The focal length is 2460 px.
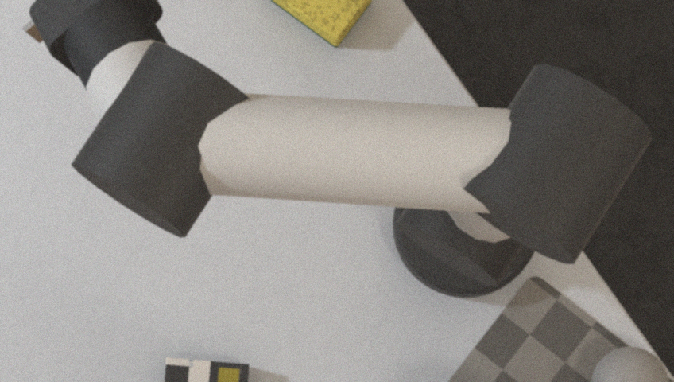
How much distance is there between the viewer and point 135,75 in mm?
1798

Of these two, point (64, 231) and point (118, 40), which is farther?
point (64, 231)

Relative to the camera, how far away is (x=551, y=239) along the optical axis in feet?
5.687

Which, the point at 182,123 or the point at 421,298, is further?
the point at 421,298

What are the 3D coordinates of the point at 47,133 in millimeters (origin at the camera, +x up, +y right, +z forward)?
(52, -261, 2220)

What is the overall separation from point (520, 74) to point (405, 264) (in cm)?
72.2

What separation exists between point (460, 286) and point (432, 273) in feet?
0.089

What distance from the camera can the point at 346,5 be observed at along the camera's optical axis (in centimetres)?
220.9

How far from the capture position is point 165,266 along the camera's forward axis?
2205mm

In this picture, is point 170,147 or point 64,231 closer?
point 170,147

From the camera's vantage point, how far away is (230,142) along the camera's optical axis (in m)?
1.771

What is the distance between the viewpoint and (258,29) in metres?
2.241

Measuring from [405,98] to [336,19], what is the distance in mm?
98

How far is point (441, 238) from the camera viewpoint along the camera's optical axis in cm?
201.0

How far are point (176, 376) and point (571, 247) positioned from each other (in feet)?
1.759

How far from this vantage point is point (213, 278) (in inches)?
86.82

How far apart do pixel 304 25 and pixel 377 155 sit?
0.505 metres

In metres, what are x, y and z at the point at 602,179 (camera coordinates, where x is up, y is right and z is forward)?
(0.008, 0.188, 1.740)

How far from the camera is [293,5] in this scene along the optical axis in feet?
7.243

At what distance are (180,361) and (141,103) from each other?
1.452 ft

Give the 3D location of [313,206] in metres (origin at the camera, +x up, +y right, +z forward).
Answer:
(-0.014, -0.021, 2.218)
